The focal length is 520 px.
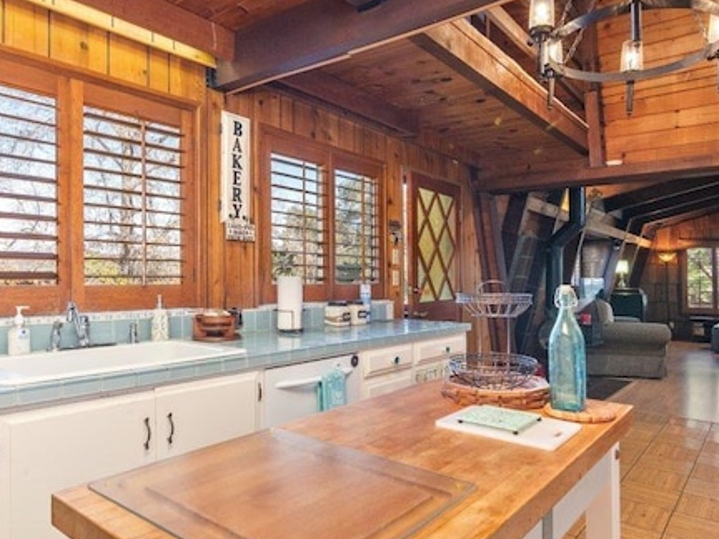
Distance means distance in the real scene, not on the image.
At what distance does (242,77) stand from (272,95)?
0.42m

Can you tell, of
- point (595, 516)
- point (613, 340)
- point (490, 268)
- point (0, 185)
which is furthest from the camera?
point (613, 340)

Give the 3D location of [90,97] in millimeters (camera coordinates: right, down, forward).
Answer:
(-1198, -772, 2346)

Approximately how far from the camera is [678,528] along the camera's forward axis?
2.47 m

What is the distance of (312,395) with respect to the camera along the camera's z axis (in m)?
2.37

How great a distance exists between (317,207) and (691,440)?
3.27 m

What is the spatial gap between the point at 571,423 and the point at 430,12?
64.8 inches

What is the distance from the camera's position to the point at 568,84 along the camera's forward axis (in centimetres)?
448

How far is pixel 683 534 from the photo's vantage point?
7.91 ft

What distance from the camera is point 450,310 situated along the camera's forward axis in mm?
4803

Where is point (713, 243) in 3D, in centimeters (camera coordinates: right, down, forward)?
(749, -55, 1060)

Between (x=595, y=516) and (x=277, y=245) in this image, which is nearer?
(x=595, y=516)

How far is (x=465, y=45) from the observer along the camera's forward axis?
2746mm

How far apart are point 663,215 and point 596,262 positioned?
228cm

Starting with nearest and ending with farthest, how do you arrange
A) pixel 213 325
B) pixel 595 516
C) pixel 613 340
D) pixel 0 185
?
pixel 595 516
pixel 0 185
pixel 213 325
pixel 613 340

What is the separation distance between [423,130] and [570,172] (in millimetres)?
1518

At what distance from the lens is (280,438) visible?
117cm

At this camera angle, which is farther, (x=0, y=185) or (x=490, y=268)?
(x=490, y=268)

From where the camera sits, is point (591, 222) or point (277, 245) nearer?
point (277, 245)

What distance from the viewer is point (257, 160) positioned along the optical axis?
3.02 metres

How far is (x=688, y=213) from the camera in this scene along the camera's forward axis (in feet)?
35.5

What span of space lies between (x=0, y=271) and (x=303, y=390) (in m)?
1.30

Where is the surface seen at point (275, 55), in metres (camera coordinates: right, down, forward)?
(-0.41, -1.06, 2.56)
